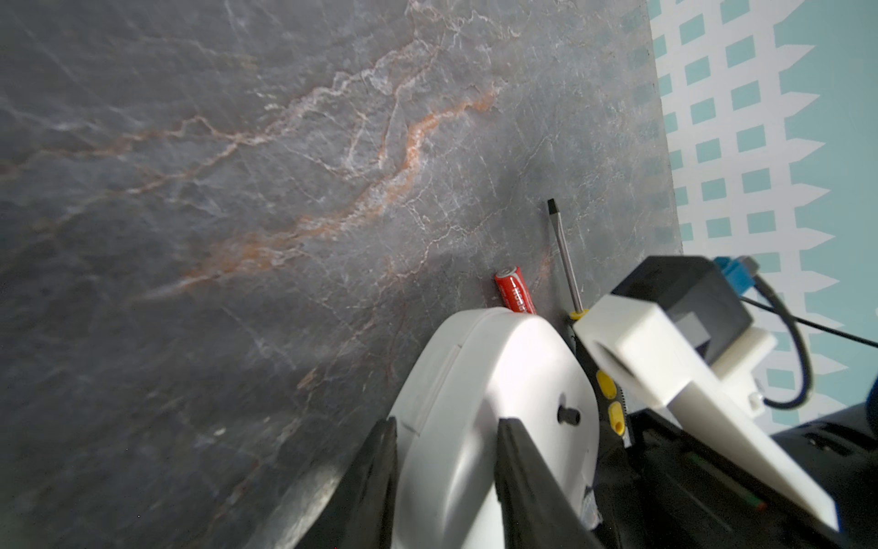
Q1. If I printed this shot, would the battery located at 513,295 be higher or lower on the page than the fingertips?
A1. Higher.

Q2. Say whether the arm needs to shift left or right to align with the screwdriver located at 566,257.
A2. Right.

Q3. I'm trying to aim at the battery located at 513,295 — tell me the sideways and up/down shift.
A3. Right by 3.6 cm; up by 0.5 cm.

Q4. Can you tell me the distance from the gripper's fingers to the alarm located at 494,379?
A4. Around 2.3 cm.

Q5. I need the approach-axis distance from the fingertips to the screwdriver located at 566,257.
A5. Around 12.2 cm.

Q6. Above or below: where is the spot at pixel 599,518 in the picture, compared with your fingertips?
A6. Below.

